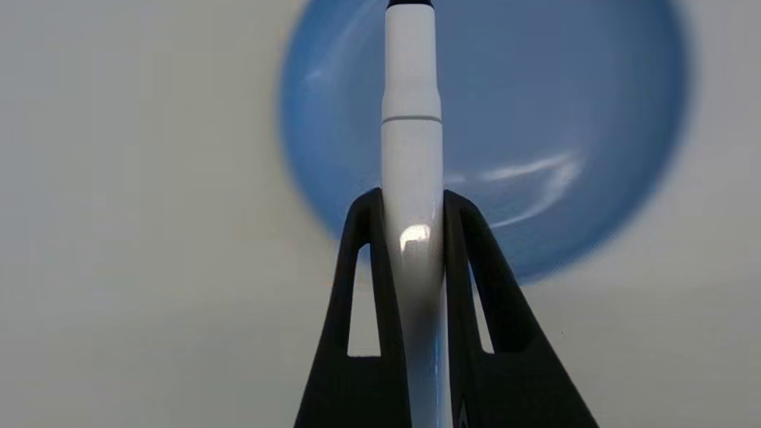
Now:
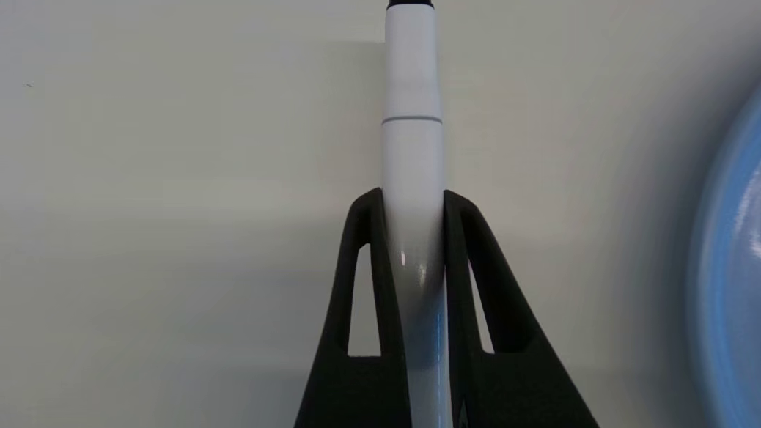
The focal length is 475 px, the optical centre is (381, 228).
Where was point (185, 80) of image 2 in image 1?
[96, 85]
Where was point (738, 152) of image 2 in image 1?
[320, 52]
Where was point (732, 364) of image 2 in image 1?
[334, 160]
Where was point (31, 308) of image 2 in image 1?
[45, 203]
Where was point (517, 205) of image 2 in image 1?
[239, 107]
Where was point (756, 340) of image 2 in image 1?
[348, 145]
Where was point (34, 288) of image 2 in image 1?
[45, 194]
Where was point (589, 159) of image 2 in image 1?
[270, 76]
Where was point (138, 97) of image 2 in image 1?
[78, 98]
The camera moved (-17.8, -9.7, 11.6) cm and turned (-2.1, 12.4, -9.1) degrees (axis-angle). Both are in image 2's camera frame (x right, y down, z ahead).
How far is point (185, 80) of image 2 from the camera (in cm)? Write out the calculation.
In image 1: (96, 85)
Lens distortion: small
Without the rotation = (96, 85) rotated by (2.1, -12.4, 9.1) degrees = (-38, -22)
Parallax in x = -38 - 185 = -223 px
Pixels from centre = -38 - 381 = -419 px
Depth = (focal length * move right - pixels from centre * move ahead) / parallax = (475 * (-17.8) - (-419) * 11.6) / (-223) = (-8455 - (-4860.4)) / (-223) = -3594.6 / (-223) = 16.1 cm
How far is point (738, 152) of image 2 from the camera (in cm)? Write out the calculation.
In image 1: (320, 52)
Lens distortion: small
Without the rotation = (320, 52) rotated by (2.1, -12.4, 9.1) degrees = (242, 7)
Parallax in x = 242 - 738 = -496 px
Pixels from centre = 242 - 381 = -139 px
Depth = (focal length * move right - pixels from centre * move ahead) / parallax = (475 * (-17.8) - (-139) * 11.6) / (-496) = (-8455 - (-1612.4)) / (-496) = -6842.6 / (-496) = 13.8 cm
